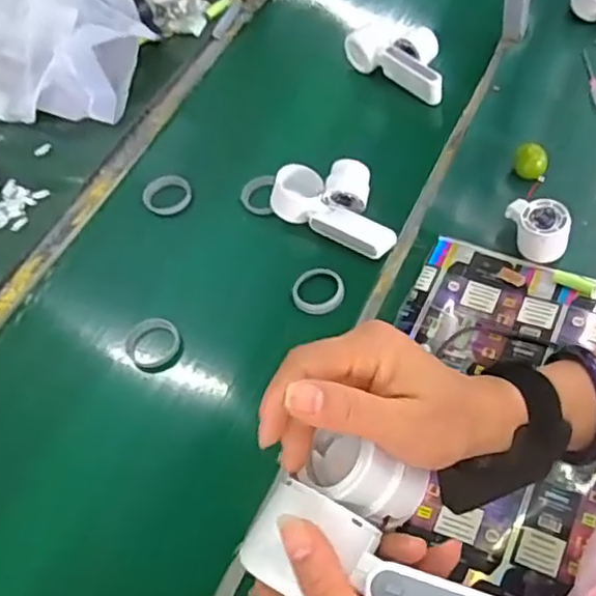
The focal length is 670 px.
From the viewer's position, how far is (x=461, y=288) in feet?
2.46

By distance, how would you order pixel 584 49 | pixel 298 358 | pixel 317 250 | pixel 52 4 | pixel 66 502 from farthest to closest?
pixel 52 4 > pixel 584 49 > pixel 317 250 > pixel 66 502 > pixel 298 358

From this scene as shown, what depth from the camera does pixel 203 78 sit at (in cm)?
106.6

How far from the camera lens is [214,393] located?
2.598ft

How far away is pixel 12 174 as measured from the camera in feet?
3.38

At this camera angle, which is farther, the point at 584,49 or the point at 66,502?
the point at 584,49

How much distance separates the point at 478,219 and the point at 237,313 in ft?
1.04

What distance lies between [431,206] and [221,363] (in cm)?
31.8

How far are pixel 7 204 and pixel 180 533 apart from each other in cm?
50.8

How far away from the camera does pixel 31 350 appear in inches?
32.26

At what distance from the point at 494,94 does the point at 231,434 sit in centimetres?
57.8

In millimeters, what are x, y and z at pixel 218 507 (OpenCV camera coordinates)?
(-79, 227, 728)

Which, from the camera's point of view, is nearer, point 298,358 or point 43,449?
point 298,358

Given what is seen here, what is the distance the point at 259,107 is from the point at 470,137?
32.3cm

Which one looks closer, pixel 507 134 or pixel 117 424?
pixel 117 424

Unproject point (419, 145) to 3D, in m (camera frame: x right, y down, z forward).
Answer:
(0.184, -0.219, 0.979)

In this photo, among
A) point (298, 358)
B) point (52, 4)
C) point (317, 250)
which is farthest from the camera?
point (52, 4)

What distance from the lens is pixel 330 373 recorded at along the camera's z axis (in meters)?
0.31

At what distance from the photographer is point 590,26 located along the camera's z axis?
953 mm

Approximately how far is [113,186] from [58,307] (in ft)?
0.65

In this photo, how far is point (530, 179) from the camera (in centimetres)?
82.1

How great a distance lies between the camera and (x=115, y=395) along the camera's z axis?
2.569ft

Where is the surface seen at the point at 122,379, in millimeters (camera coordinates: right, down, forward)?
(-187, 96, 793)
